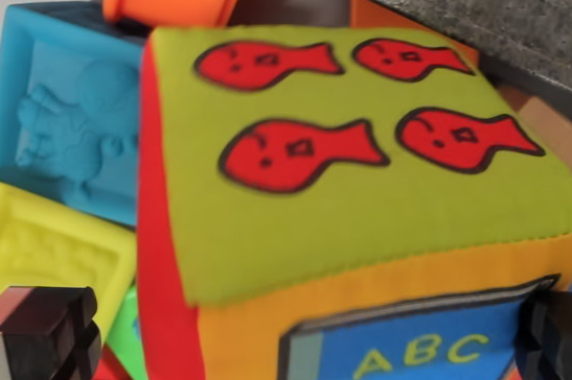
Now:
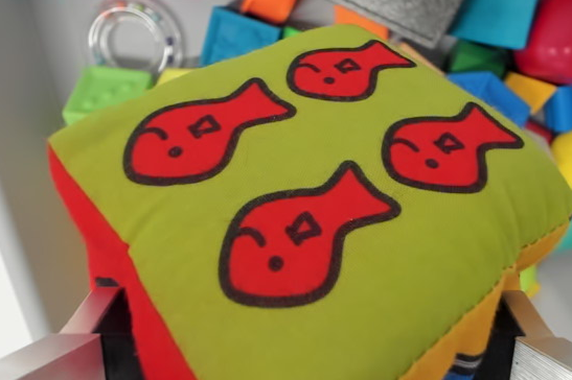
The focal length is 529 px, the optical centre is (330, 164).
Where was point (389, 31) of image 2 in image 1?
[478, 59]
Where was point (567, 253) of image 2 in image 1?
out of view
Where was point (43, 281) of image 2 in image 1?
out of view
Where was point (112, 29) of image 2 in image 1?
out of view
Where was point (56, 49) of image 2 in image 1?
out of view
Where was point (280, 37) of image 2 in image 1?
hidden
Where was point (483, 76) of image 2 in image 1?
out of view
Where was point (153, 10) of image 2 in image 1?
out of view
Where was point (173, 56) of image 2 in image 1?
out of view
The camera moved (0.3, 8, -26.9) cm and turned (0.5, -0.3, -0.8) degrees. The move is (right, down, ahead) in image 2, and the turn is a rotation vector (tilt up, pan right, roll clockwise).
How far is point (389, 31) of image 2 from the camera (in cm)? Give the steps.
In image 1: (478, 59)
Lens distortion: small
With the camera's turn undone = (478, 59) rotated by (-0.5, 0.3, 0.8) degrees = (482, 66)
Disparity in x = 482 - 389 = 93 px
Pixels from centre = 482 - 330 = 152 px
Depth = (focal length * move right - pixels from centre * move ahead) / disparity = (529 * 0.3 - 152 * (-26.9)) / 93 = (158.7 - (-4088.8)) / 93 = 4247.5 / 93 = 45.7 cm
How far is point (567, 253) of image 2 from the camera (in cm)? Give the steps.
In image 1: out of view, so can't triangulate
Depth by eye ≈ 52.4 cm
